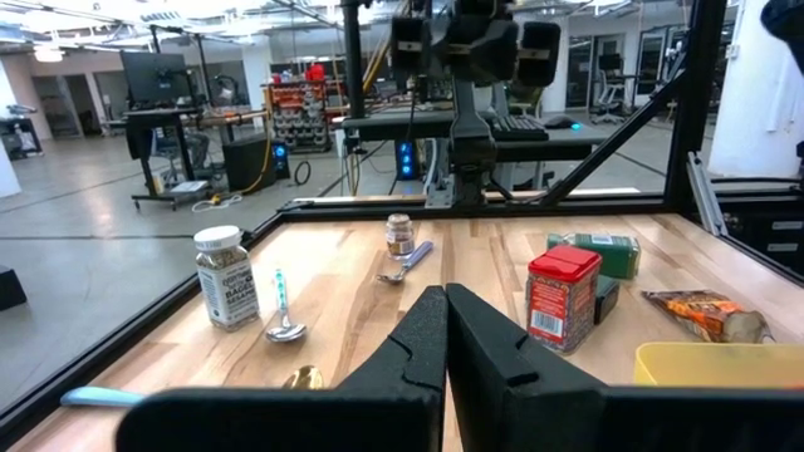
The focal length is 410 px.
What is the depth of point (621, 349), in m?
0.373
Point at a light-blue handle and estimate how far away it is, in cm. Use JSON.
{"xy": [96, 396], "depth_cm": 34.3}
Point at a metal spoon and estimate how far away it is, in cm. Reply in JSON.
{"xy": [390, 278], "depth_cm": 51.9}
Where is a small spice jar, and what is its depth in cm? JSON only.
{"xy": [221, 259], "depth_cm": 42.5}
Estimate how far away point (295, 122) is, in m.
4.973
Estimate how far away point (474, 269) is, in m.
0.555
